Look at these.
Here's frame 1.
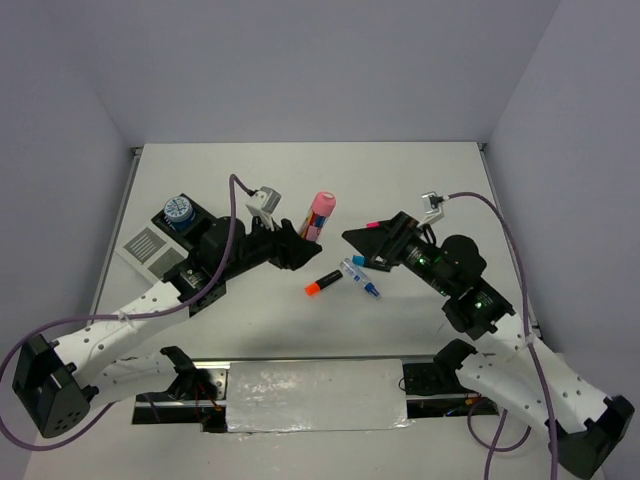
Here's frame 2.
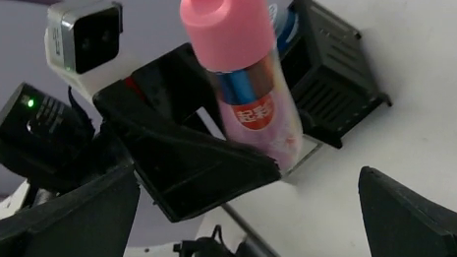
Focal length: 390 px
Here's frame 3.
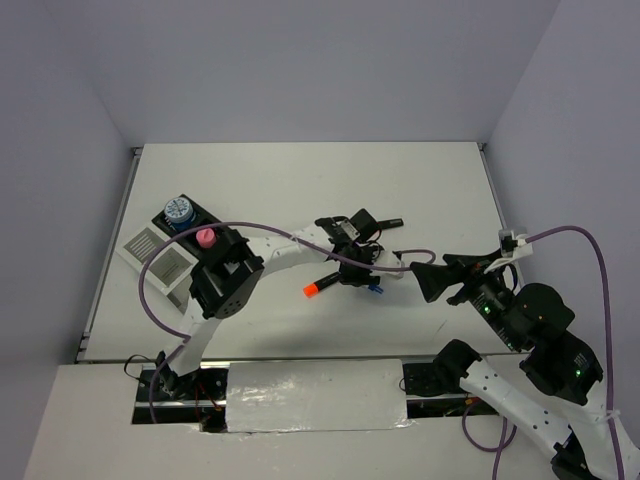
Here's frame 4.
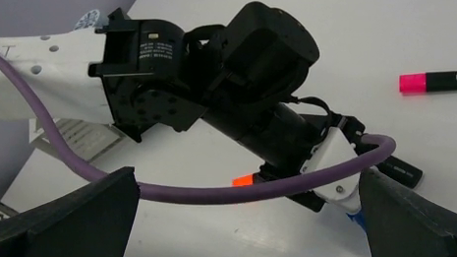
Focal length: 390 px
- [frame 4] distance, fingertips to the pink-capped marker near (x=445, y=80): 40.3cm
